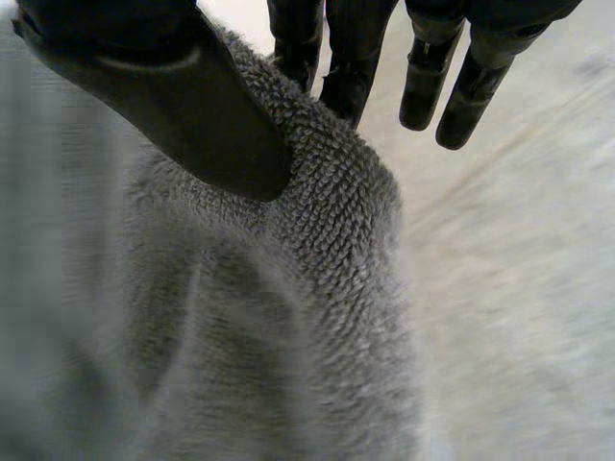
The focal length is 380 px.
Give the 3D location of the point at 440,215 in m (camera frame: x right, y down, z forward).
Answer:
(0.236, -0.020, 0.653)

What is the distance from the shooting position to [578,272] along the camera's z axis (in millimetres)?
546

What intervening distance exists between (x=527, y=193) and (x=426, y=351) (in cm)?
30.9

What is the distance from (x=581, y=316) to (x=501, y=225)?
17.1cm

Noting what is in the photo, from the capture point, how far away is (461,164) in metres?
0.68

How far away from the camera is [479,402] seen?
52.7cm

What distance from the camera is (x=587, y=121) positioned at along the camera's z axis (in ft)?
2.05

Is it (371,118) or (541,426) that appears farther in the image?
(371,118)

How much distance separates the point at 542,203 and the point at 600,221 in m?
0.08

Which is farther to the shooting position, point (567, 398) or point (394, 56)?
point (394, 56)

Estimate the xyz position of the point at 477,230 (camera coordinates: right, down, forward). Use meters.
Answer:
(0.286, 0.004, 0.624)

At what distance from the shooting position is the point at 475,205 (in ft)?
2.10

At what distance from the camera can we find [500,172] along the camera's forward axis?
651 mm

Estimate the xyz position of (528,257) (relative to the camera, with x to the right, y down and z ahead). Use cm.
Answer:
(34.5, 4.7, 58.0)

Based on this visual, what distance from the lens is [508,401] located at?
51.6cm

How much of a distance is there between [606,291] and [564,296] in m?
0.05

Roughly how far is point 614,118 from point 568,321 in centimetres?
34.5

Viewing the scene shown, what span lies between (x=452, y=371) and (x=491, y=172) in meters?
0.34

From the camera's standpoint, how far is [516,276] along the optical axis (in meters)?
0.58

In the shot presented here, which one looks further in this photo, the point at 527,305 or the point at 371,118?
the point at 371,118

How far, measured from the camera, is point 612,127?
1.979 ft
